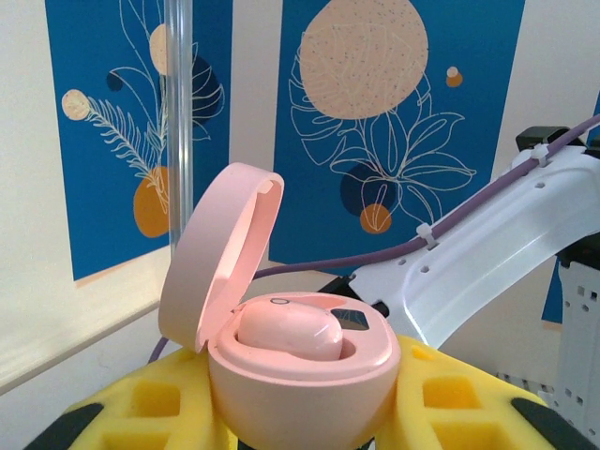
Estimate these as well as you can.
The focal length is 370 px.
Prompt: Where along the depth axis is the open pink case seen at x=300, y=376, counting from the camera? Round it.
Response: 6 centimeters

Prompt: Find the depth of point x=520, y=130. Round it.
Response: 60 centimeters

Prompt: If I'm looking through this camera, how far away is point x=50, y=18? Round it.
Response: 56 centimeters

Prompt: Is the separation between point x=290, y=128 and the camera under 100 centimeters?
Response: Yes

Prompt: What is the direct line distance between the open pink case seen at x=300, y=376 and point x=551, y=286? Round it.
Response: 72 centimeters

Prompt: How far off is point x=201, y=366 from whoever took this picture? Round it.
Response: 7 centimeters

